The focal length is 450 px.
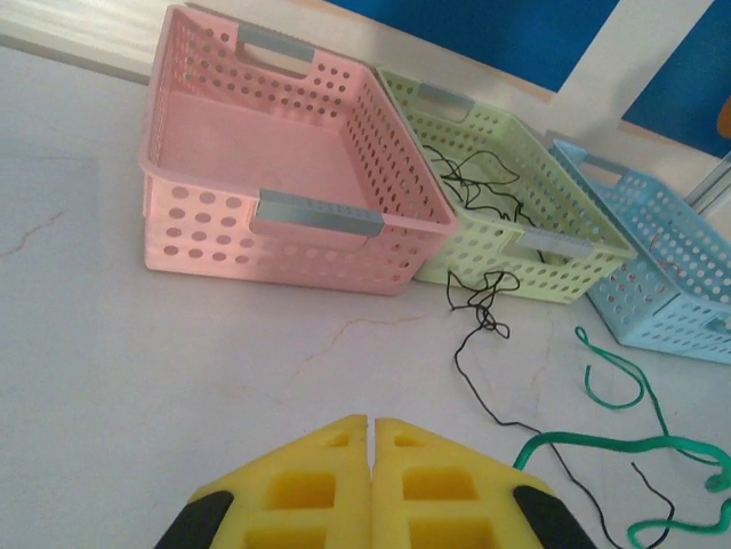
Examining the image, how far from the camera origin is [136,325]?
0.853 feet

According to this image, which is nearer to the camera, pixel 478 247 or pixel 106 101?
pixel 478 247

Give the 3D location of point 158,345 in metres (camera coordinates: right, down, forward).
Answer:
(-0.119, 0.041, 0.257)

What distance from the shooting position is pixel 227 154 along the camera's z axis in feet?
1.367

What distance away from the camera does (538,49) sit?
1.807 feet

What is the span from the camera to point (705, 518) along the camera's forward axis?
12.67 inches

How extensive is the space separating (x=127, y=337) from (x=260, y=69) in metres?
0.333

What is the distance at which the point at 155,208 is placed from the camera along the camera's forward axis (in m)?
0.252

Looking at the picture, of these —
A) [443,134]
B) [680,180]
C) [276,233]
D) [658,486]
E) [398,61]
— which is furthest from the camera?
[680,180]

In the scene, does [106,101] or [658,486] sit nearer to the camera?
[658,486]

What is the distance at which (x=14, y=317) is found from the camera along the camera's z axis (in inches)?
9.30

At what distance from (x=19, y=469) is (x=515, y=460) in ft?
0.900

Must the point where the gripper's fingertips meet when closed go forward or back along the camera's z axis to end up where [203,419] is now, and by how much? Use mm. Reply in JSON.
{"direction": "forward", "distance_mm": 143}

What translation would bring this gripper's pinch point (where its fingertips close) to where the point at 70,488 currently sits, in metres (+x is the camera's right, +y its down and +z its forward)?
(-0.130, 0.058, 0.099)

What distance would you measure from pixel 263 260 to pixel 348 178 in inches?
7.75

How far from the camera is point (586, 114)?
0.632 metres

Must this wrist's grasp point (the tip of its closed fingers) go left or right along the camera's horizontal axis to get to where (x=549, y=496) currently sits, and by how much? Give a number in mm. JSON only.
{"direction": "right", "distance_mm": 24}

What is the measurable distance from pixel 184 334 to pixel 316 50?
0.348m

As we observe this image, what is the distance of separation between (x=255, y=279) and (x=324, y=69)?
28.7cm

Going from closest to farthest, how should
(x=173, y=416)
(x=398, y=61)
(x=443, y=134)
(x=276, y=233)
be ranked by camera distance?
(x=173, y=416) < (x=276, y=233) < (x=398, y=61) < (x=443, y=134)

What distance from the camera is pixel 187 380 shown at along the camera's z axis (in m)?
0.249

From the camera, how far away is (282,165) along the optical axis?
1.442ft

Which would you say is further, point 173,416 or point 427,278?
point 427,278

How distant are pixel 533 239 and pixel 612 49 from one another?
1.255ft

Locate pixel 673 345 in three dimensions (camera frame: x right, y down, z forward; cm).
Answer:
(31.3, 7.3, 45.4)

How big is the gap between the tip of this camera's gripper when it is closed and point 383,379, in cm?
21.2

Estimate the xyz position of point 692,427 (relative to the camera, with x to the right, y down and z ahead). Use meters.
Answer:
(0.290, 0.136, 0.395)
